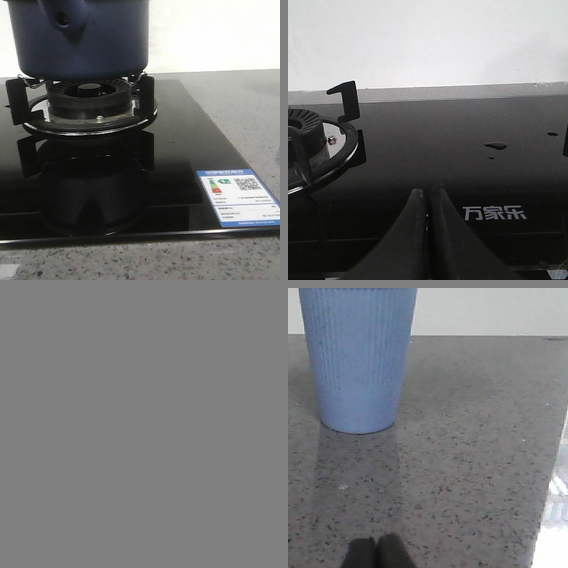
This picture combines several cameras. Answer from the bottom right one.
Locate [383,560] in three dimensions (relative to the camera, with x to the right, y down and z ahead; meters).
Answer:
(-0.009, 0.027, 0.096)

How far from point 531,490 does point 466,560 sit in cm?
7.8

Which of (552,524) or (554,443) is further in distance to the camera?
(554,443)

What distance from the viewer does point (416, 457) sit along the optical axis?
306 mm

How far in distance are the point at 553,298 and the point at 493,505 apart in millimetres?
397

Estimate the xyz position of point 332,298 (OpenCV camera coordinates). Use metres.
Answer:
(-0.056, -0.076, 0.275)

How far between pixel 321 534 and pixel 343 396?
112mm

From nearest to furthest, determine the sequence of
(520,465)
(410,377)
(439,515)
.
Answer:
(439,515), (520,465), (410,377)

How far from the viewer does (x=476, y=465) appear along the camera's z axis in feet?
0.998

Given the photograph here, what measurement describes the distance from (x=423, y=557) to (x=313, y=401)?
0.657 feet

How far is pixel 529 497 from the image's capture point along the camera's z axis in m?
0.277

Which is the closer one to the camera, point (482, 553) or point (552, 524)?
point (482, 553)

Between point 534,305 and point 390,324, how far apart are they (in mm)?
345

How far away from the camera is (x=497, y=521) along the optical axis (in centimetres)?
25.3

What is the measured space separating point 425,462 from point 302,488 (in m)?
0.081

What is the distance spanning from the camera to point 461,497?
26.9cm

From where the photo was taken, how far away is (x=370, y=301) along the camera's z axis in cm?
27.8

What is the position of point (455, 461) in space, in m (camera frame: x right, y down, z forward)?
(0.017, 0.021, 0.307)

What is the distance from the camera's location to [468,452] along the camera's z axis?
0.320m

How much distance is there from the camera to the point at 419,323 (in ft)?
1.897

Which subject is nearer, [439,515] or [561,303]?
[439,515]

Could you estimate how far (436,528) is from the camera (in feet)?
0.791

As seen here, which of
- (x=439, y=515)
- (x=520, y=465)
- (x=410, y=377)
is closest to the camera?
(x=439, y=515)
